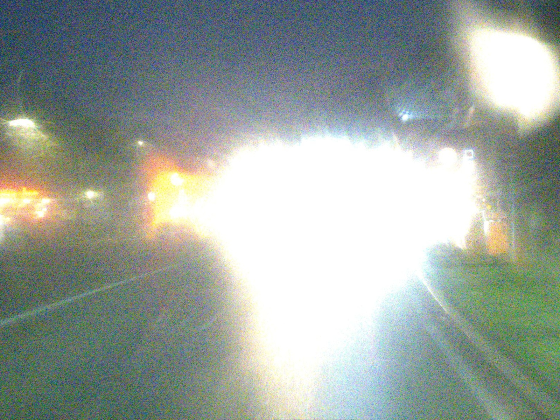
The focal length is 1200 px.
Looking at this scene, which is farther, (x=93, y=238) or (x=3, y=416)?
(x=93, y=238)

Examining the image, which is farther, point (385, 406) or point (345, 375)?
point (345, 375)

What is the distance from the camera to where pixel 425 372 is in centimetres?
1014

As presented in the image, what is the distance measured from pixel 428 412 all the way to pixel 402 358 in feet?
8.31

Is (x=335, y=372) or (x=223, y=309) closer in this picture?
(x=335, y=372)

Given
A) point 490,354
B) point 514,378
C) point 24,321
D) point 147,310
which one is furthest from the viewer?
point 147,310

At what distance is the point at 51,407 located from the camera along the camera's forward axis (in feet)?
27.1

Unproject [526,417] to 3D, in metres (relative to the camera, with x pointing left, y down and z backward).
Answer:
(-1.70, 1.42, -8.25)

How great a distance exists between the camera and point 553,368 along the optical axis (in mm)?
9581

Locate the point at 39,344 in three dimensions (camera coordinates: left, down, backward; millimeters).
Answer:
(2236, 1241, -11175)

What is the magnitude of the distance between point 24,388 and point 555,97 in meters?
14.0

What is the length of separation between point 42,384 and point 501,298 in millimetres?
7335

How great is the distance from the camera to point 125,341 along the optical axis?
11.5m

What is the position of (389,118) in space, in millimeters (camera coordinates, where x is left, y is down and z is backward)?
(-3852, -3205, -42324)

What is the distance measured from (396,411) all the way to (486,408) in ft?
2.38

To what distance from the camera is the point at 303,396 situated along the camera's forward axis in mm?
8806

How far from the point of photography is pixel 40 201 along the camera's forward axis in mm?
27915

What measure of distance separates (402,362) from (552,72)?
1132cm

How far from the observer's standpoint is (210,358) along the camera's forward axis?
1070cm

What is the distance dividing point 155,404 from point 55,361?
2.47m

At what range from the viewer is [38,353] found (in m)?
10.7

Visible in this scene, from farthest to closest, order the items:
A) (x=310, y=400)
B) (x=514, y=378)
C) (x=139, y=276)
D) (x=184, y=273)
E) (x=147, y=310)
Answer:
1. (x=184, y=273)
2. (x=139, y=276)
3. (x=147, y=310)
4. (x=514, y=378)
5. (x=310, y=400)

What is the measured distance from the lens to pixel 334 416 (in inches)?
316
